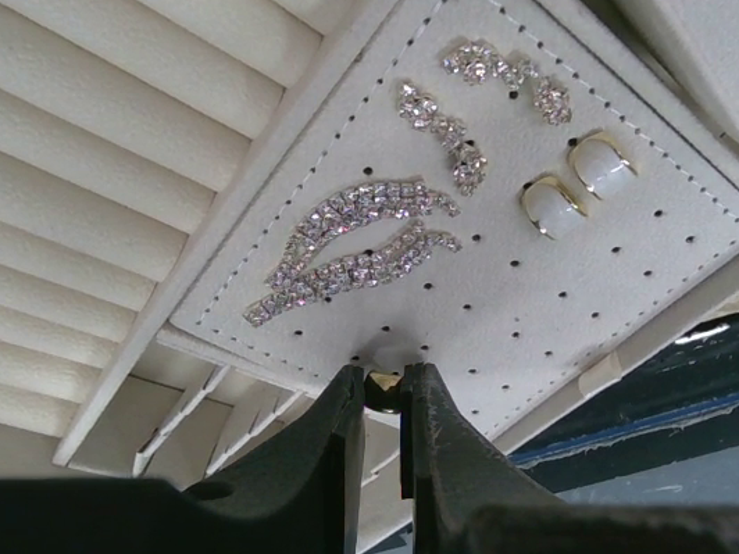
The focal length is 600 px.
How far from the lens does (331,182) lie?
11.8 cm

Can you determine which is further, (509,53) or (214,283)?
(214,283)

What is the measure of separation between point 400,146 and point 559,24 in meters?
0.04

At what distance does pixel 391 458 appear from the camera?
182 millimetres

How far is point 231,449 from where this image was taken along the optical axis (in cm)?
17.5

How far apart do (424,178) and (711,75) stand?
5.3cm

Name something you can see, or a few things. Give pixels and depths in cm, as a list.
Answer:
- small gold stud [385, 382]: 13.8 cm

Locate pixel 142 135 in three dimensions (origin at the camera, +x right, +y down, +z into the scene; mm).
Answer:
(-42, -26, 115)

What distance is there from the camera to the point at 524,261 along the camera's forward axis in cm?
13.1

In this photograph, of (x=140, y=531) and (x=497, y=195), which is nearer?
(x=140, y=531)

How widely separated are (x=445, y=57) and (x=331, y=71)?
0.77 inches

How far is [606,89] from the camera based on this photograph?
104 mm

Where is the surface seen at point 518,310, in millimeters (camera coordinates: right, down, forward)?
(36, 8, 141)

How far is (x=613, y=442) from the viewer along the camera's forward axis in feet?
1.03

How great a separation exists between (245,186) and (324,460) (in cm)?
5.4

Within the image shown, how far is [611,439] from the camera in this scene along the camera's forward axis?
314 mm

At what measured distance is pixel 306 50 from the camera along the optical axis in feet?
0.35

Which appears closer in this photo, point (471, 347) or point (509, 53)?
point (509, 53)
